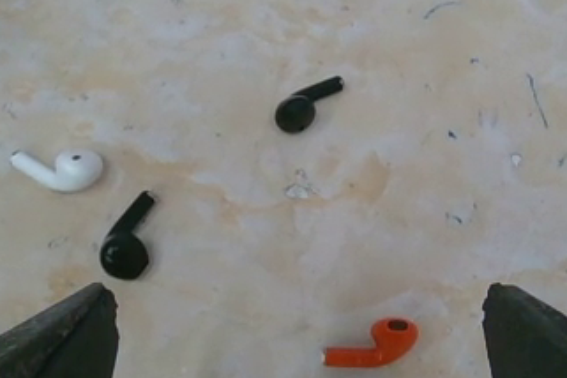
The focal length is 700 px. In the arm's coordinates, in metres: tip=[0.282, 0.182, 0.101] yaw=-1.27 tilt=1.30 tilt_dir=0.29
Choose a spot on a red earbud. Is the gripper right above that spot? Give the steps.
Red earbud: pixel (382, 341)
Spot straight below the gripper: (297, 374)
Gap right in the image ≈ 0.027 m
Gap up in the image ≈ 0.009 m
Image right, in the arm's axes = (cos(yaw), sin(yaw)) = (cos(-1.27), sin(-1.27)) = (0.296, -0.955)
Image up, in the arm's axes = (-sin(yaw), cos(yaw)) = (0.955, 0.296)
Move = gap right * image right + gap up * image up = 0.027 * (0.296, -0.955) + 0.009 * (0.955, 0.296) = (0.017, -0.023) m
Goal = tip + move = (0.282, 0.182) + (0.017, -0.023) = (0.299, 0.159) m
Length of the move = sqrt(0.017^2 + (-0.023)^2) = 0.029 m
Lined up (within 0.02 m)? 0.029 >= 0.02, so no
